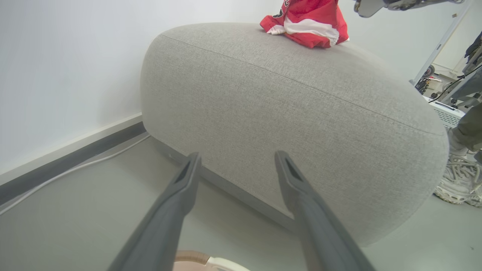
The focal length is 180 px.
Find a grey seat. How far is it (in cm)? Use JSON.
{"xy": [286, 113], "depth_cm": 25.8}
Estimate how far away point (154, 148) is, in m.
0.561
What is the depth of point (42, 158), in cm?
38.1
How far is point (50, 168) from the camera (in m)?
0.401
